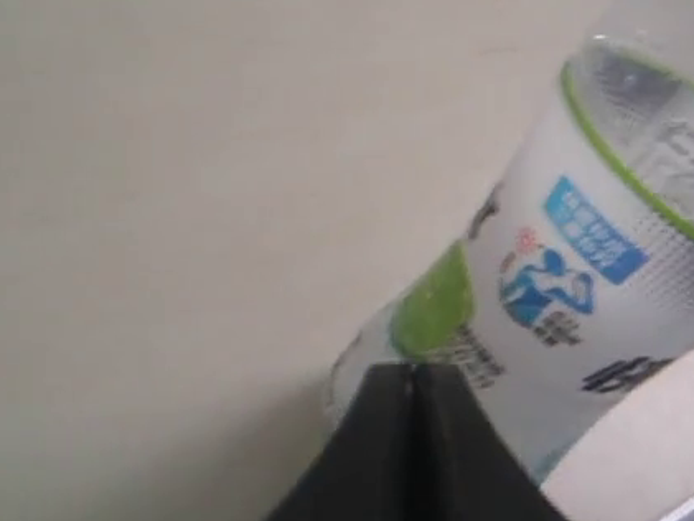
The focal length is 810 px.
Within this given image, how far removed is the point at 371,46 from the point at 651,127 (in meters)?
0.284

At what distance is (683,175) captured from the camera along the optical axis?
0.484 ft

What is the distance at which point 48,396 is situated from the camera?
232 millimetres

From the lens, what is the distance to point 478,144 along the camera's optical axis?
15.80 inches

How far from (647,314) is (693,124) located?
0.040 m

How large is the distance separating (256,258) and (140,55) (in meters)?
0.108

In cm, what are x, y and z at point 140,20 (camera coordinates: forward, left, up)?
(35.3, 8.8, 10.3)

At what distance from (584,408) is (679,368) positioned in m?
0.190

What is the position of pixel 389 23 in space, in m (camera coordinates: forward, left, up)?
(0.440, -0.023, 0.130)

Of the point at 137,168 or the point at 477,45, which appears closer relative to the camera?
the point at 137,168

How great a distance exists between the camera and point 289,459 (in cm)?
24.9

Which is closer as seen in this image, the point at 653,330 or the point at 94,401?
the point at 653,330

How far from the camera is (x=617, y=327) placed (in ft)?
0.551

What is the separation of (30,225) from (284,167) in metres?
0.102

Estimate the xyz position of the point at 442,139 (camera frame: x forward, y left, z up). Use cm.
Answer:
(39.2, -4.7, 5.9)

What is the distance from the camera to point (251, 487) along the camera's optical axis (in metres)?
0.239

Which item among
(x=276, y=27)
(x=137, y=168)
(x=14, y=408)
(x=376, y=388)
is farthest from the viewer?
(x=276, y=27)

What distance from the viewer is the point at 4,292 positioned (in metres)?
0.245

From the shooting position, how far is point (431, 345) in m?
0.211

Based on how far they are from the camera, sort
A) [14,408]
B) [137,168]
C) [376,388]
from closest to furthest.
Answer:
[376,388]
[14,408]
[137,168]

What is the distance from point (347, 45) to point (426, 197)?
10.3 cm

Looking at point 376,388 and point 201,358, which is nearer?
point 376,388

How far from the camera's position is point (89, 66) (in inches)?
12.64
